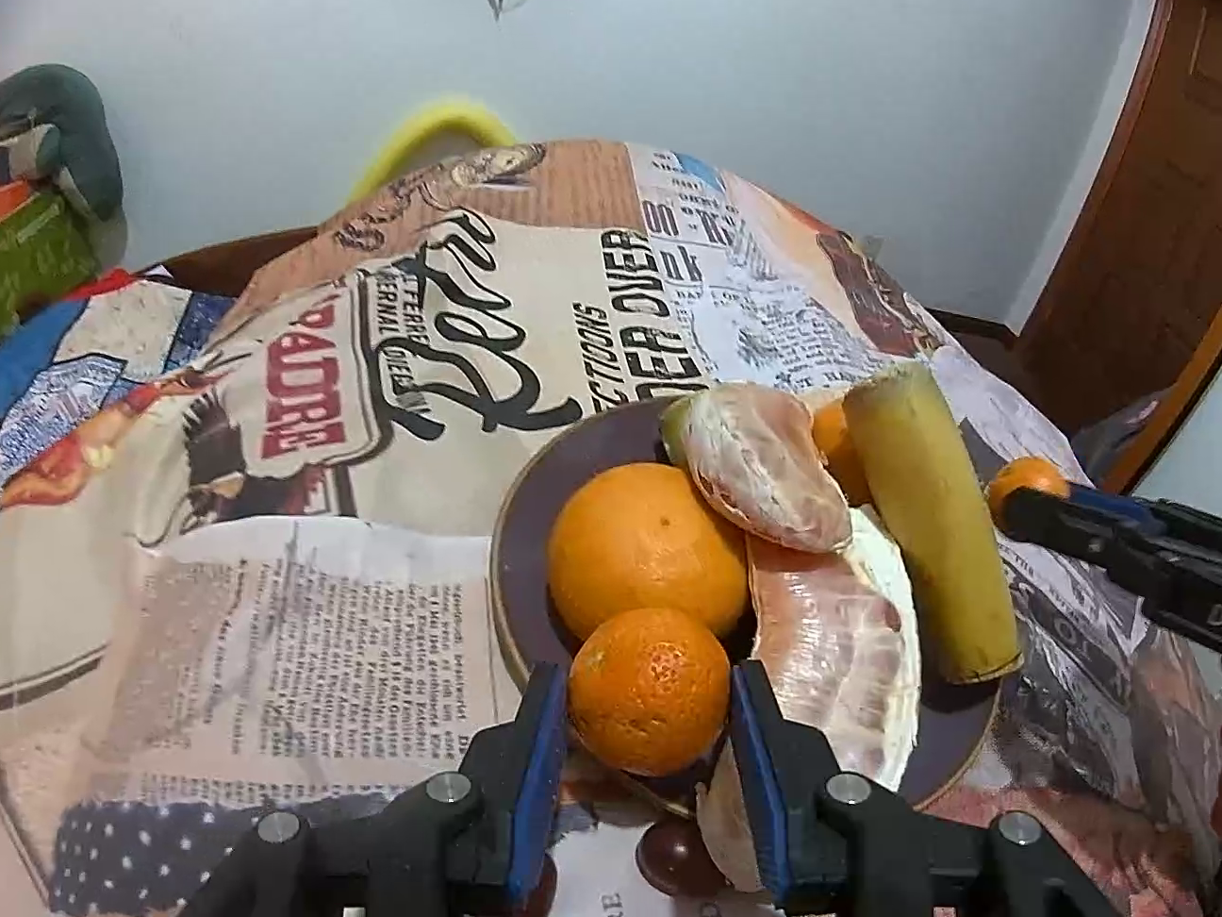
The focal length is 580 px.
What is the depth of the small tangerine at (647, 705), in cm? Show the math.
Physical size ≈ 3.6 cm
Endpoints: (645, 776), (652, 607)
Size in pixels = √((652 − 645)² + (776 − 607)²) = 169 px
Distance from the camera = focal length × physical size / size in pixels = 580 × 3.6 / 169 = 12.4 cm
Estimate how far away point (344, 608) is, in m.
0.167
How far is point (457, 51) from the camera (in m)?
0.894
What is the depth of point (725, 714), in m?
0.116
